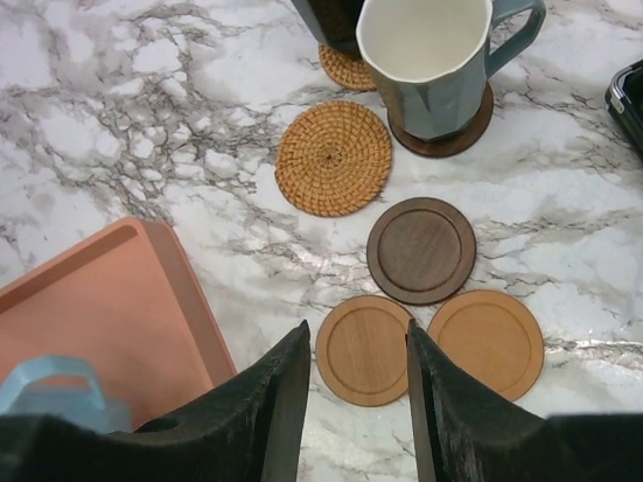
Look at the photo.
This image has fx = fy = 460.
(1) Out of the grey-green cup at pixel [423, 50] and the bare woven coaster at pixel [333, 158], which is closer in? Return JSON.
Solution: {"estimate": "grey-green cup"}
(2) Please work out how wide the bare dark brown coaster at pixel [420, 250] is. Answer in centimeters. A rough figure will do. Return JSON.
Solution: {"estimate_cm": 9}
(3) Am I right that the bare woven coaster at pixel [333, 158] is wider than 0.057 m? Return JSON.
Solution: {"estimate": true}
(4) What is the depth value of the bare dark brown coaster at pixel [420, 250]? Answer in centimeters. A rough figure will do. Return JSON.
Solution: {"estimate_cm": 38}
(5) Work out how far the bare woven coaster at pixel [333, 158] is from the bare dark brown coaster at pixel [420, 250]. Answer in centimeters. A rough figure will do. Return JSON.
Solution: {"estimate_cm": 12}
